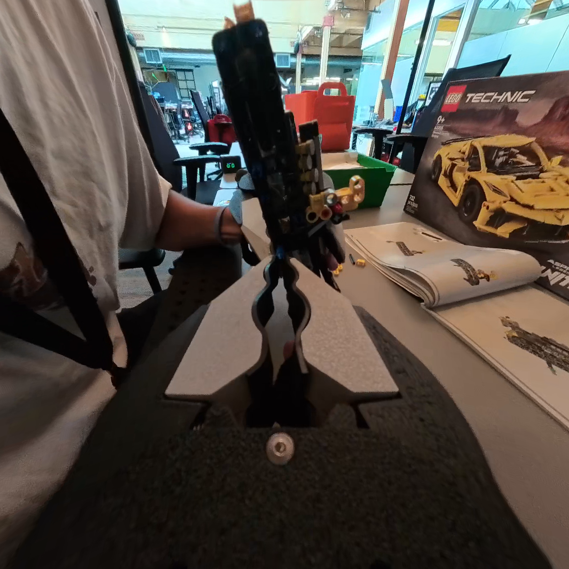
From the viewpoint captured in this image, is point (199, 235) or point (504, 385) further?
point (199, 235)

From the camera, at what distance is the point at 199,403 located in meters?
0.062

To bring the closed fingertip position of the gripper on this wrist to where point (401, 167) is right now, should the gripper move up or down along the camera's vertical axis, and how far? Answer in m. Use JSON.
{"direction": "up", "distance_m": 0.731}

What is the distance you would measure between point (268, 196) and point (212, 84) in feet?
20.800

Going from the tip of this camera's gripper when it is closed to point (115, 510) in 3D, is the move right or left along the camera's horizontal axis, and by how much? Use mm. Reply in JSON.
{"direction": "left", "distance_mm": 29}

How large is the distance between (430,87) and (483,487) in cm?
498.4

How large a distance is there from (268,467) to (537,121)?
556 millimetres

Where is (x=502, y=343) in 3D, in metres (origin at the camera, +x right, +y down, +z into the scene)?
(0.251, 0.067, 0.275)

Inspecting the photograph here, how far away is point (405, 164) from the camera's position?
4.718 feet

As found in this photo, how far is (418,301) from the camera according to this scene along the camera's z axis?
0.338m

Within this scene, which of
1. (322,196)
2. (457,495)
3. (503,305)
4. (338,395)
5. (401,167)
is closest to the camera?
(457,495)

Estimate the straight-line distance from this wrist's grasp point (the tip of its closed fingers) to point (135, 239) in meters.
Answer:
0.337

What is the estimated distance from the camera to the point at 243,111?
0.107 metres

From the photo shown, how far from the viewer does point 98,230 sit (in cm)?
22.2

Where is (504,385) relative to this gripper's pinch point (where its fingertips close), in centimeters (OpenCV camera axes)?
(21.9, 11.5, 8.4)

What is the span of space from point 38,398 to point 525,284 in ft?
1.952

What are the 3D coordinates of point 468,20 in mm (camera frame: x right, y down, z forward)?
(3112, -4468, 4046)

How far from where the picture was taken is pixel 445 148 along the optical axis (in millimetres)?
492

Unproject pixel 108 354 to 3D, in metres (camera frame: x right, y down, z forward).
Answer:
(-0.165, 0.065, 0.223)

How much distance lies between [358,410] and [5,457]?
0.262m

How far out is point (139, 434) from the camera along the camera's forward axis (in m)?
0.056

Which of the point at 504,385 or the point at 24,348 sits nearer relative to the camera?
the point at 24,348

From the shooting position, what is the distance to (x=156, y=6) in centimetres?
446.6

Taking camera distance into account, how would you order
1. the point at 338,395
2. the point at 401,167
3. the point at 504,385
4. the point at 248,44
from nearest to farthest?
the point at 338,395 → the point at 248,44 → the point at 504,385 → the point at 401,167

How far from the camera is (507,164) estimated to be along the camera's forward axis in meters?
0.392

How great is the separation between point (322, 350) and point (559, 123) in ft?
1.664

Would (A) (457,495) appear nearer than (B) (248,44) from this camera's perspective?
Yes
